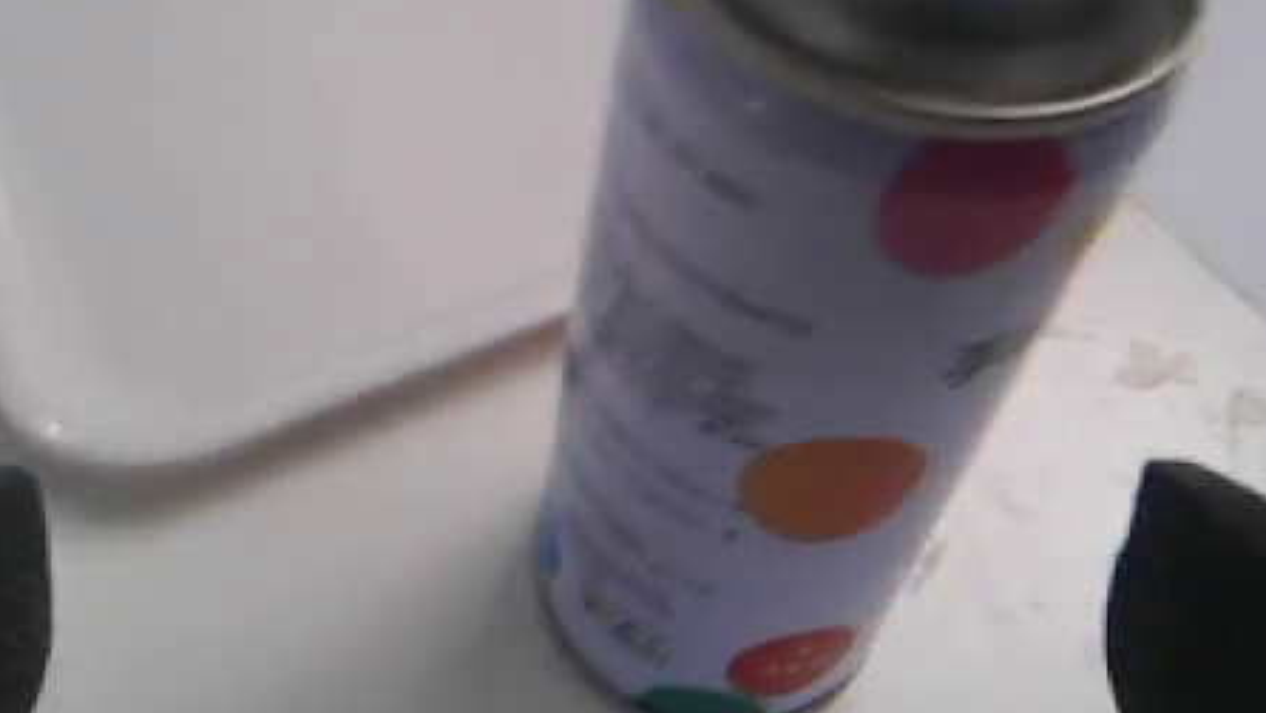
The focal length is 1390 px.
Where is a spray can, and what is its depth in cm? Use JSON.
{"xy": [867, 191], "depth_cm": 13.4}
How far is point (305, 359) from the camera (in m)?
0.26
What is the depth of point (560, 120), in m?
0.31
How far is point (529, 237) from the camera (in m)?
0.29
